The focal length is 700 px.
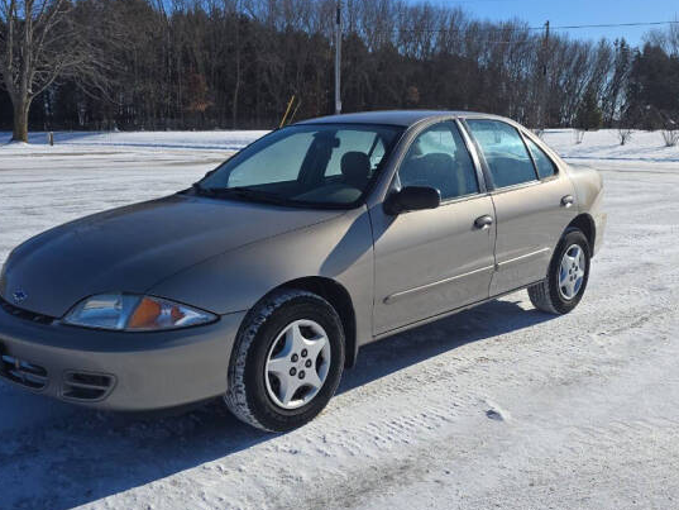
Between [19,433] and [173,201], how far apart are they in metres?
1.63

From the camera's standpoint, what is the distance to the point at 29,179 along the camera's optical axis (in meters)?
15.3

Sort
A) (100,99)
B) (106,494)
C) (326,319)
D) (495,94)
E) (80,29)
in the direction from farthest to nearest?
(495,94) > (100,99) > (80,29) > (326,319) > (106,494)

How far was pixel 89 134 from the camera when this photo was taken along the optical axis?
4726 cm

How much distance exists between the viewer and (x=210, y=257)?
3.20 meters

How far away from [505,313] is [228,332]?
312 centimetres

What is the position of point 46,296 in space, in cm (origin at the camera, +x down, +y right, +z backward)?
(19, -134, -316)

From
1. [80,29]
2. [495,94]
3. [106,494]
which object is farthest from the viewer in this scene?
[495,94]

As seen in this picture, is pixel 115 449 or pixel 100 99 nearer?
pixel 115 449

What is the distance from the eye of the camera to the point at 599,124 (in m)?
71.0

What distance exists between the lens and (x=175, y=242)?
3.37 metres

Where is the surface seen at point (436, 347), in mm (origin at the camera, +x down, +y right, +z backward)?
(626, 657, -4751)

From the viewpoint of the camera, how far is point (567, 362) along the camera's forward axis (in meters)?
4.50

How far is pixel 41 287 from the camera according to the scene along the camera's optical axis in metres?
3.21

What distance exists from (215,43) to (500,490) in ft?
219

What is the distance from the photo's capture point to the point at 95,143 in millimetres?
38141

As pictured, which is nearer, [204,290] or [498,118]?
[204,290]

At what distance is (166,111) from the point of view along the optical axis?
205 feet

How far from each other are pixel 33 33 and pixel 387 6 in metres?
48.8

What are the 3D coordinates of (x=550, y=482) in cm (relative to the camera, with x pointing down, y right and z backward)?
(99, 92, -305)

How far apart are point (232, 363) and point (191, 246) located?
1.96ft

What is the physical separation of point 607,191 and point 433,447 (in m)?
12.1

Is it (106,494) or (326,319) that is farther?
(326,319)
